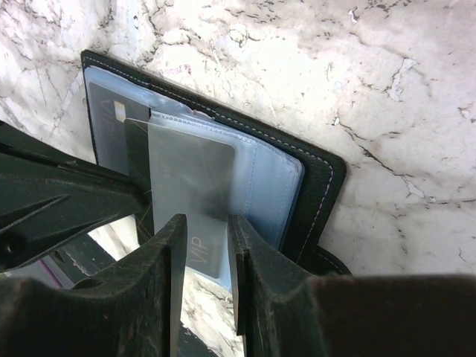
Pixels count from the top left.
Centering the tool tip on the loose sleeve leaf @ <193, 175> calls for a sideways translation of 0.8 centimeters to the left.
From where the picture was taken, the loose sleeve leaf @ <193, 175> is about 15.2 centimeters away.
